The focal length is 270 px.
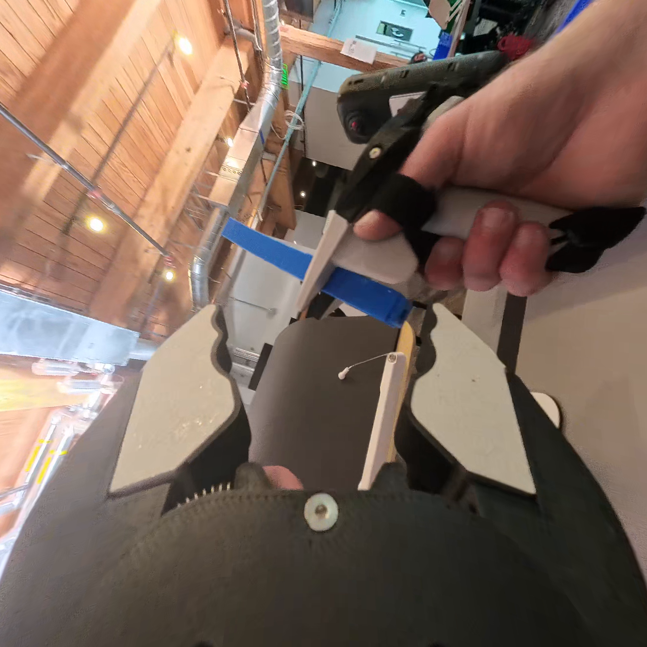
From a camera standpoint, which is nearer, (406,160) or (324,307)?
(406,160)

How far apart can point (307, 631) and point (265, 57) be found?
493.0 centimetres

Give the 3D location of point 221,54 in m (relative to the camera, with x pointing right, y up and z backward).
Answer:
(-1.315, 3.464, -3.490)

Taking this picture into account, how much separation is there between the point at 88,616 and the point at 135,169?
3.830 metres

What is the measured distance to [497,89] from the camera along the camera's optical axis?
0.403 feet

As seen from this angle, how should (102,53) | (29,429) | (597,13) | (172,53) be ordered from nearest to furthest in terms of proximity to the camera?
(597,13) → (102,53) → (29,429) → (172,53)

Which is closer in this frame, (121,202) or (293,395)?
(293,395)

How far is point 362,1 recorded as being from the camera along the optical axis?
15.921 feet

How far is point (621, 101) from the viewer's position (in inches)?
4.28

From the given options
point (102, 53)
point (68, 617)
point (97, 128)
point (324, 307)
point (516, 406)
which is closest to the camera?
point (68, 617)

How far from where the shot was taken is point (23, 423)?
8.241ft

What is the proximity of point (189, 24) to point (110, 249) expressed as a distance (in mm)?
2621

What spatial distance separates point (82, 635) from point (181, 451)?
2.9cm

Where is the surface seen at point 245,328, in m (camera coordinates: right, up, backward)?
(-1.365, -0.079, -4.729)

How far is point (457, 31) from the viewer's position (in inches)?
88.49

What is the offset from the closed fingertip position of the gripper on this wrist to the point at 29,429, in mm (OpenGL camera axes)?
(-2780, -1012, -2423)

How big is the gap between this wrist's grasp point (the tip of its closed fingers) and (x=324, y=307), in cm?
6.2

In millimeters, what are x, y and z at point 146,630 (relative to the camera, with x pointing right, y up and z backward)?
(-24, -42, -37)

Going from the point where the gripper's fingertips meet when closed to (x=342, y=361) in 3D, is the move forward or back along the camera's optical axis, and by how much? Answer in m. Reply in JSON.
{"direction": "forward", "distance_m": 0.275}

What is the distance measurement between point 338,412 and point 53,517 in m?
0.345

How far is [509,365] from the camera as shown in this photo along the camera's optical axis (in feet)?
1.295

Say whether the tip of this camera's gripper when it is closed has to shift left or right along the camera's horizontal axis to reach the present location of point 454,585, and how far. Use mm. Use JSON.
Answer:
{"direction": "right", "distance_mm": 19}

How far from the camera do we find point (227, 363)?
0.324 feet

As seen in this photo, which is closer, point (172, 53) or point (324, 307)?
point (324, 307)

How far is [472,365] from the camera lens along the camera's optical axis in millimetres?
87

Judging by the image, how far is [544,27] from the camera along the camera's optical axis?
2314 mm

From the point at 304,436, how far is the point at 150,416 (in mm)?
359
